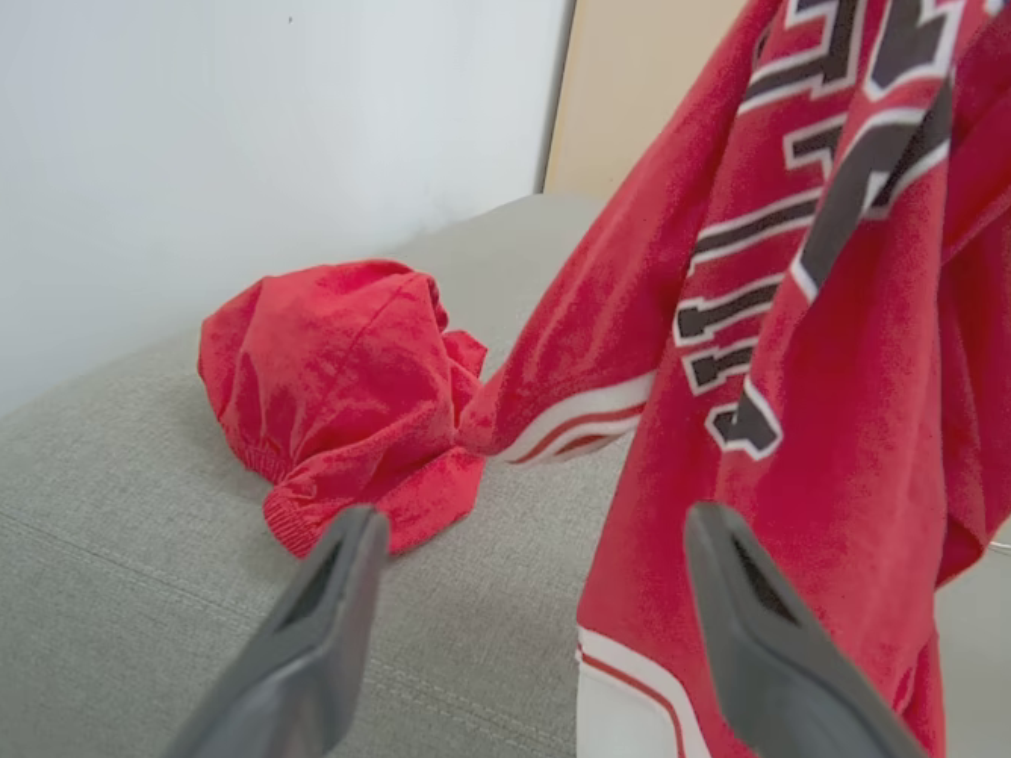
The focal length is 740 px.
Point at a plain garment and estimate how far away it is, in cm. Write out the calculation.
Position in the image: (342, 391)
Endpoints: (296, 270), (427, 540)
Size in the image = √((427 − 296)² + (540 − 270)²) = 300 px
Real size ≈ 15.2 cm
Distance = focal length × real size ÷ size in the image = 740 × 15.2 ÷ 300 = 37.5 cm
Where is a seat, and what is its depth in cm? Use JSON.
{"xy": [153, 574], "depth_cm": 36.8}
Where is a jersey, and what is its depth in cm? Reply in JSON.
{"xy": [834, 347], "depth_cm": 17.4}
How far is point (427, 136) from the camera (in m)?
1.08
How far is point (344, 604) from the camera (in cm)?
8.6
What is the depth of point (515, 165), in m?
1.45
